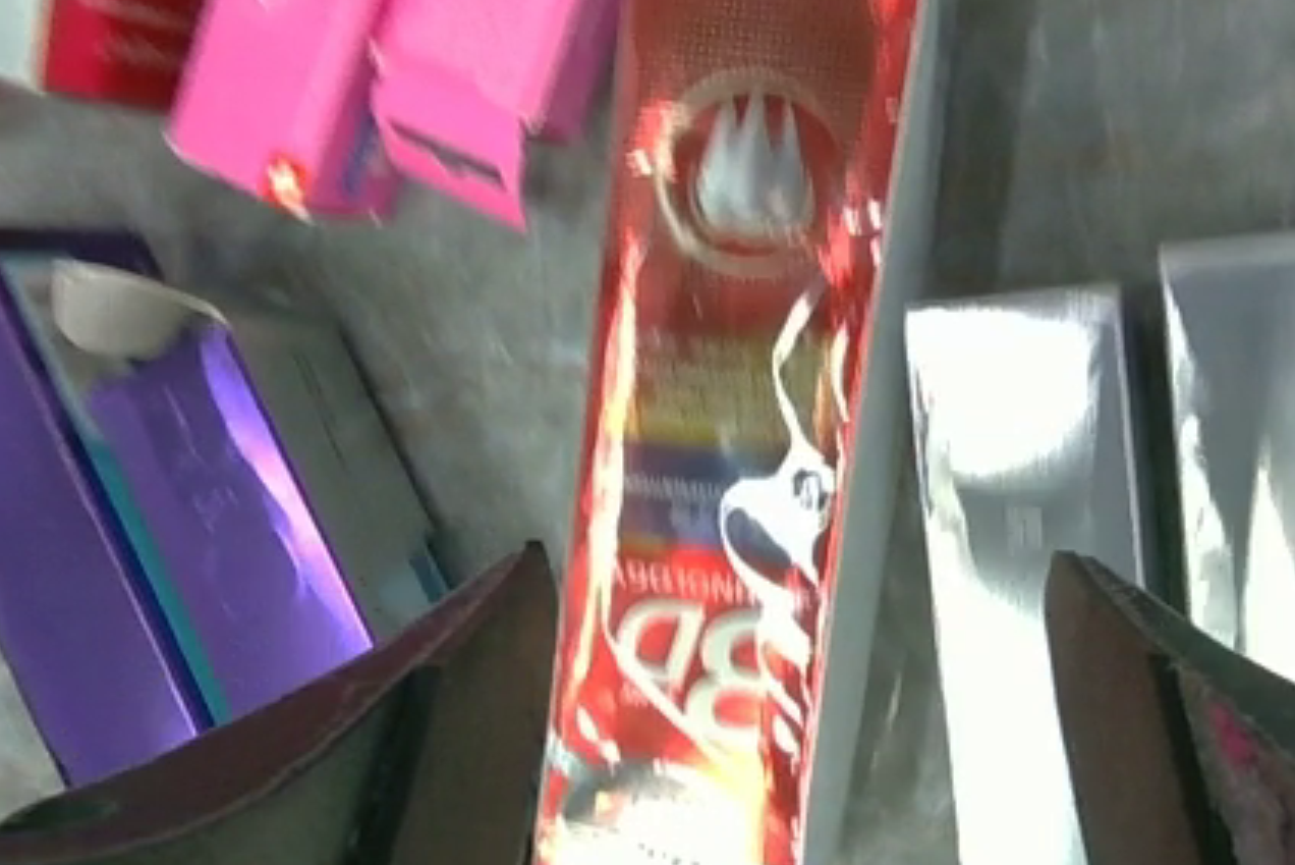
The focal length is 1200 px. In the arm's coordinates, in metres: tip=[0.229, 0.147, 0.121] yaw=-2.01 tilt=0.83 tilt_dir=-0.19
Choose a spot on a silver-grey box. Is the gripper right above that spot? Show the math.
Silver-grey box: pixel (1284, 325)
Going straight down, the gripper lands at: (939, 473)
Gap right in the image ≈ 0.064 m
Gap up in the image ≈ 0.031 m
Image right, in the arm's axes = (cos(yaw), sin(yaw)) = (cos(-2.01), sin(-2.01)) = (-0.425, -0.905)
Image up, in the arm's axes = (-sin(yaw), cos(yaw)) = (0.905, -0.425)
Move = gap right · image right + gap up · image up = 0.064 · (-0.425, -0.905) + 0.031 · (0.905, -0.425) = (0.001, -0.071) m
New position = tip + move = (0.229, 0.147) + (0.001, -0.071) = (0.230, 0.076) m
Length of the move = √(0.001² + (-0.071)²) = 0.071 m
Lined up (within 0.02 m)? 0.071 ≥ 0.02, so no
